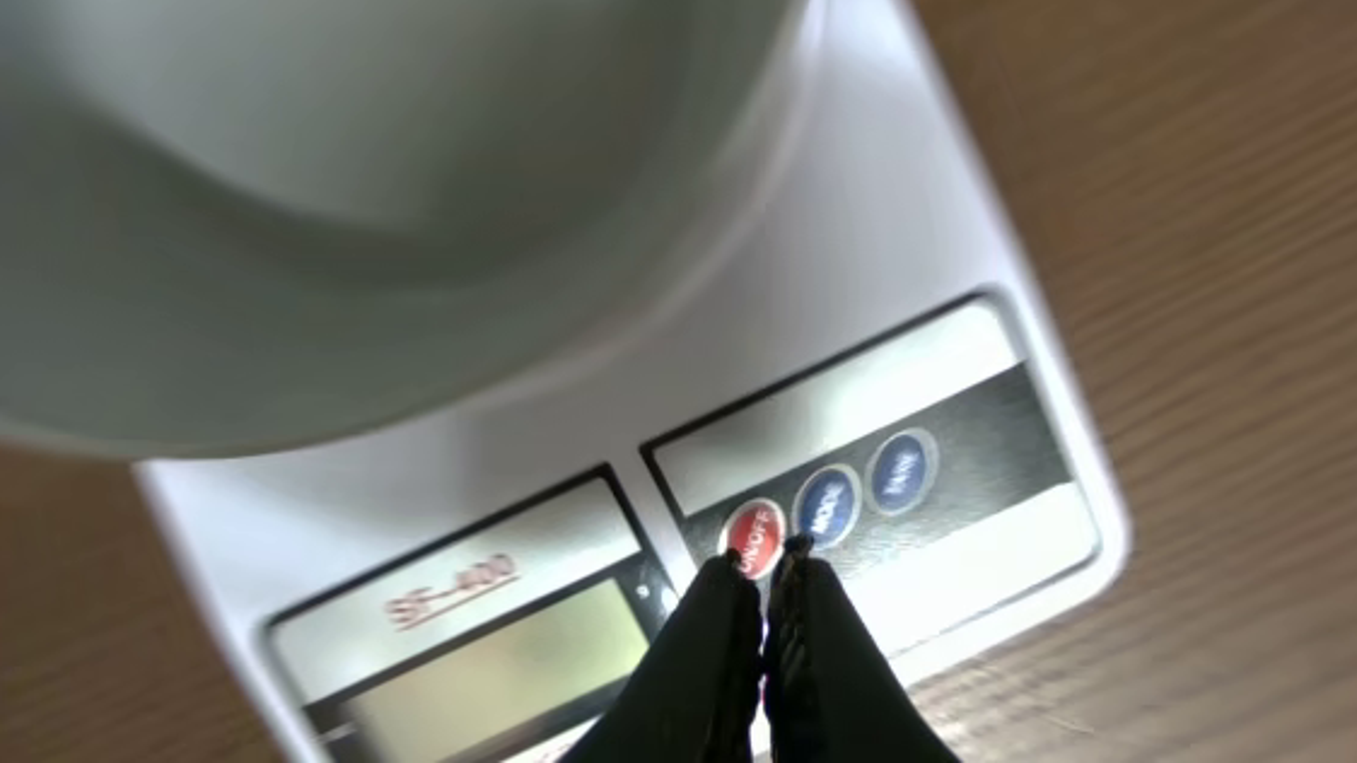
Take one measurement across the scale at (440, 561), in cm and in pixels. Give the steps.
Actual size ≈ 15.3 cm
Edge pixels: (199, 603), (1007, 229)
Size in the image = √((1007 − 199)² + (603 − 229)²) = 890 px
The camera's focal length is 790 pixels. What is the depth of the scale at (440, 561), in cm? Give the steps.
Depth = focal length × actual size / size in the image = 790 × 15.3 / 890 = 13.6 cm
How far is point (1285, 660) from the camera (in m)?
0.158
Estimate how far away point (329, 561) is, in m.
0.133
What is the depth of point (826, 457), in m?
0.136
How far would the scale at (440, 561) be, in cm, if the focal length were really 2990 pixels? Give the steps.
Depth = focal length × actual size / size in the image = 2990 × 15.3 / 890 = 51.4 cm
